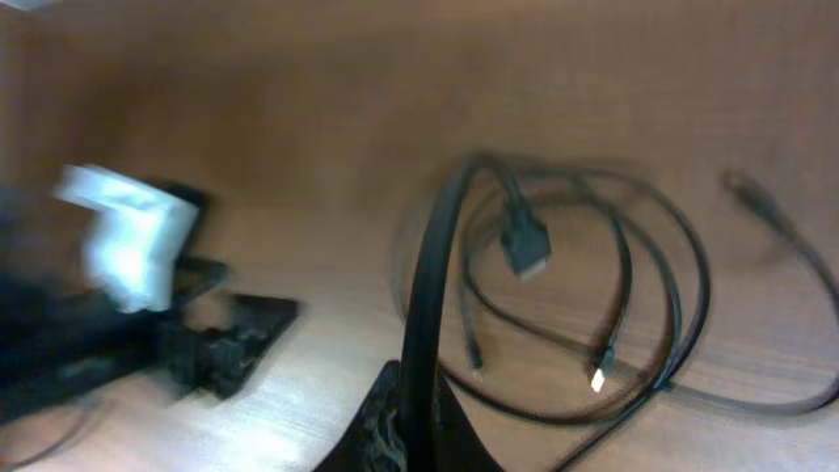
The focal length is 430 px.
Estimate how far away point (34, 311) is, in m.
0.22
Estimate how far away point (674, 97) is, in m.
0.30
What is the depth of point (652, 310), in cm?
30.4
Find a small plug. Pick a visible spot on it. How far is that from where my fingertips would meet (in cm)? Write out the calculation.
Where the fingertips would meet: pixel (414, 390), depth ≈ 9.5 cm
Small plug: pixel (526, 241), depth ≈ 34.1 cm
Forward = object depth - fingertip depth = 34.1 - 9.5 = 24.6 cm
Right of the fingertips ≈ 8.9 cm
Down from the fingertips ≈ -2.9 cm
Straight-line distance = √(forward² + right² + down²) = √(24.6² + 8.9² + (-2.9)²) = 26.3 cm
